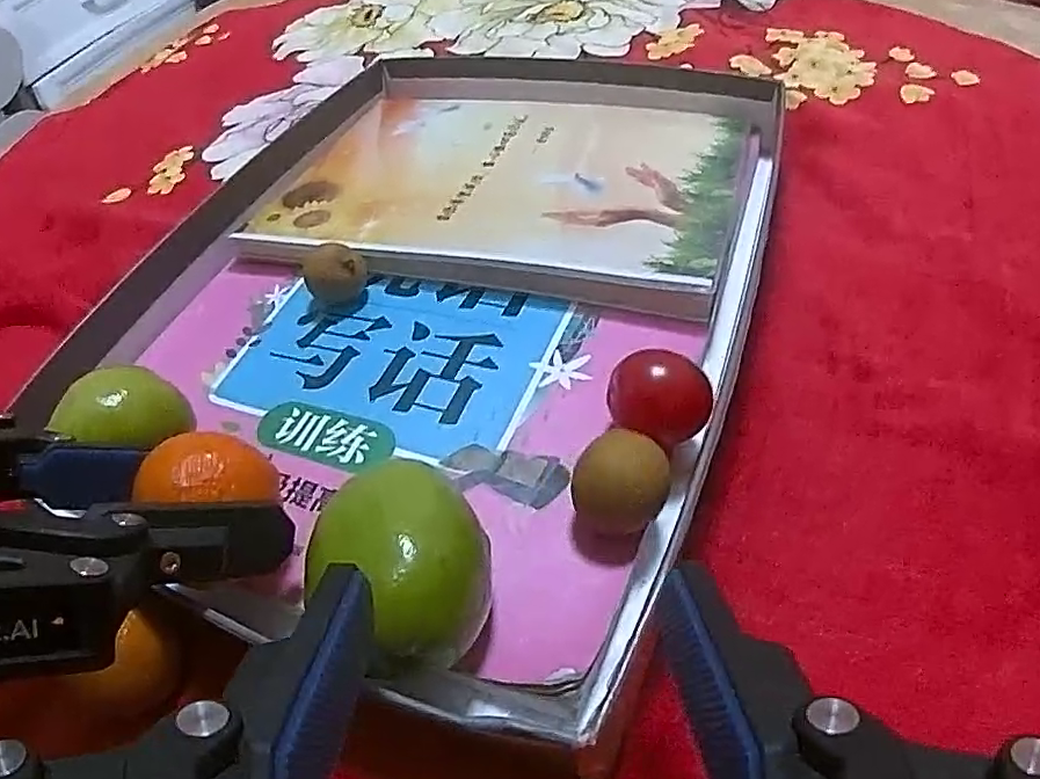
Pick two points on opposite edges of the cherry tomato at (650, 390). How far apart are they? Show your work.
Actual size ≈ 2.9 cm
Edge pixels: (612, 372), (709, 419)
Size in the image = √((709 - 612)² + (419 - 372)²) = 108 px
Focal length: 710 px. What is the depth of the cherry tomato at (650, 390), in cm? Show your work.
Distance from the camera = focal length · actual size / size in the image = 710 · 2.9 / 108 = 19.1 cm
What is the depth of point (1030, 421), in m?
0.18
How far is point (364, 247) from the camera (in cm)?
26.5
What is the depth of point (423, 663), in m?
0.14
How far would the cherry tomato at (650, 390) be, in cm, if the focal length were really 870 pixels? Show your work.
Distance from the camera = focal length · actual size / size in the image = 870 · 2.9 / 108 = 23.4 cm
